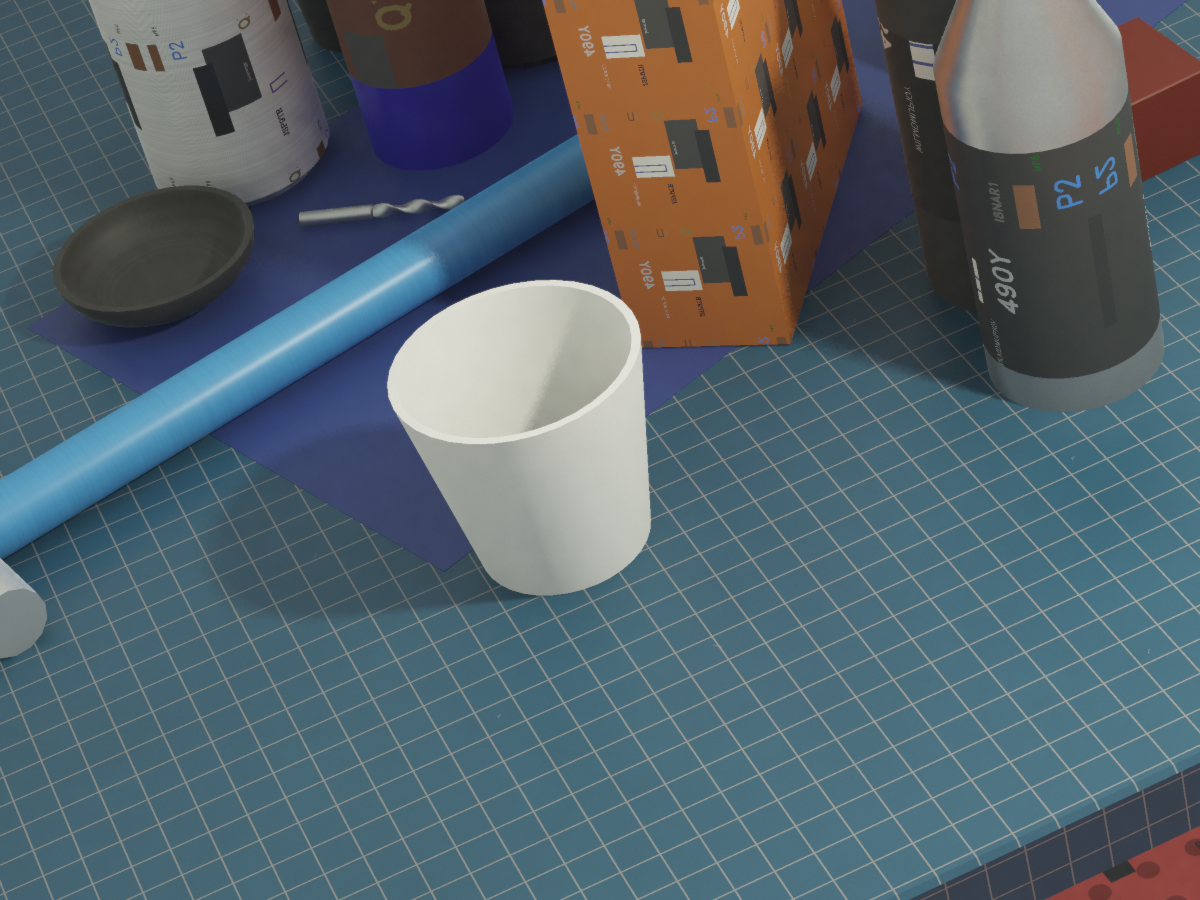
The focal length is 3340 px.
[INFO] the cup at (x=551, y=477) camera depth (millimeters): 1082
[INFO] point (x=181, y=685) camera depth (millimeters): 1132
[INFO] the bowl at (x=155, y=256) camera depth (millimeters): 1332
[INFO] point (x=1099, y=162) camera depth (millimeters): 1083
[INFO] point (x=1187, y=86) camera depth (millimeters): 1220
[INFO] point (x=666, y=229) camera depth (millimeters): 1182
